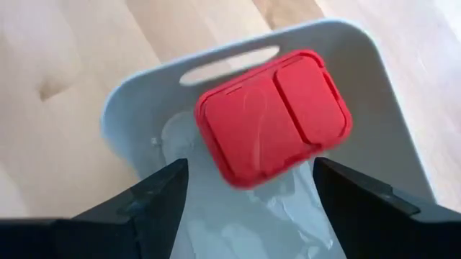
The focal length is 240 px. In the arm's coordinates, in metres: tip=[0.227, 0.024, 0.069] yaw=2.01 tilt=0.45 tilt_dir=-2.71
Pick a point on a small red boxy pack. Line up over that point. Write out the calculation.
Small red boxy pack: at (272, 117)
Spot straight below the gripper: (252, 167)
Gap right in the picture: about 0.008 m
Gap up in the picture: about 0.023 m
Picture right, in the arm's axes = (cos(yaw), sin(yaw)) = (cos(2.01), sin(2.01)) = (-0.425, 0.905)
Picture up, in the arm's axes = (-sin(yaw), cos(yaw)) = (-0.905, -0.425)
Move = gap right * picture right + gap up * picture up = 0.008 * (-0.425, 0.905) + 0.023 * (-0.905, -0.425) = (-0.024, -0.003) m
Target = tip + move = (0.227, 0.024) + (-0.024, -0.003) = (0.203, 0.021) m
Length of the move = sqrt((-0.024)^2 + (-0.003)^2) = 0.024 m
Lined up already (within 0.02 m)? 0.024 >= 0.02, so no
